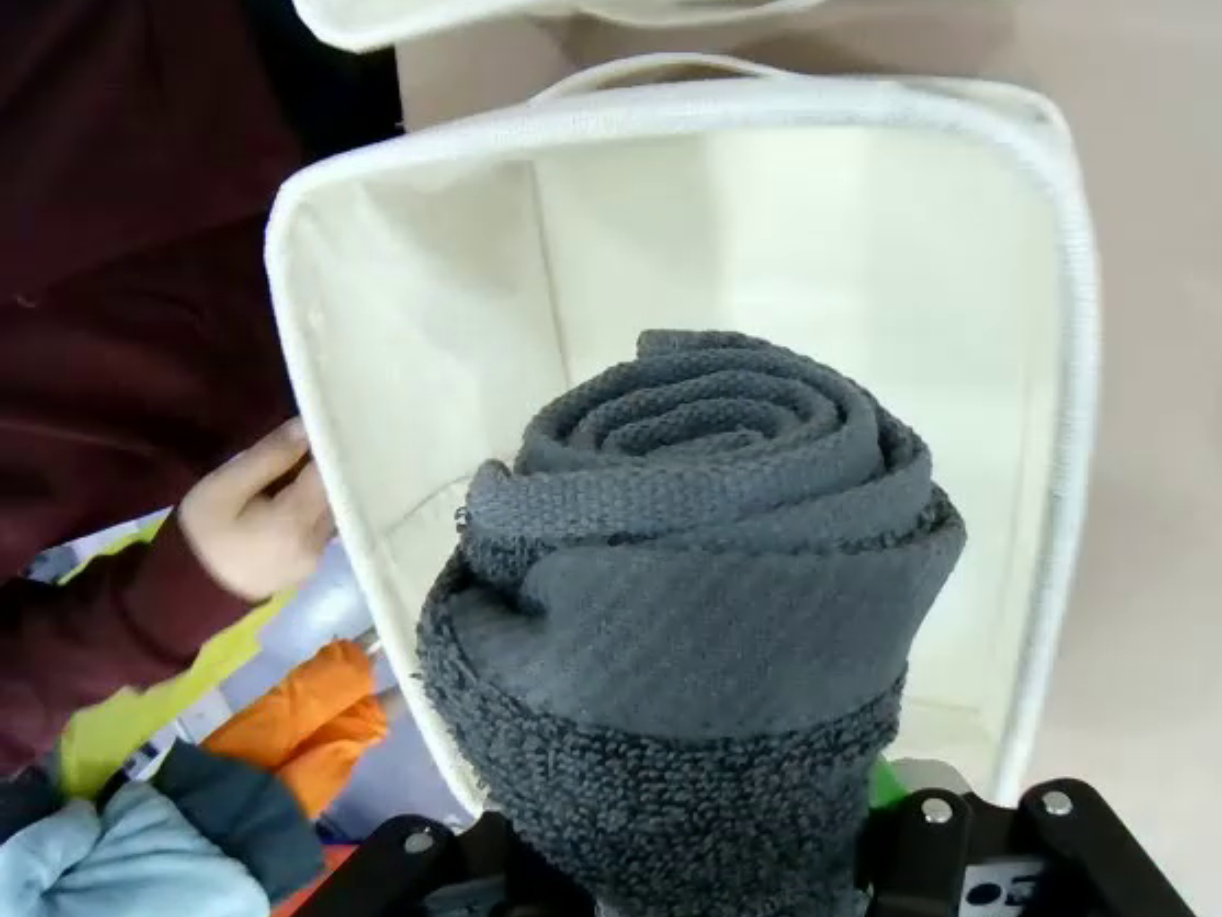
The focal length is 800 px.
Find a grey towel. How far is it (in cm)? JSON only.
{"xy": [674, 606], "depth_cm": 8.4}
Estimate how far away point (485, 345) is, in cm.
29.0
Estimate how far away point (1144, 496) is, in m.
0.279
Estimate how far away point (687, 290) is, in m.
0.310
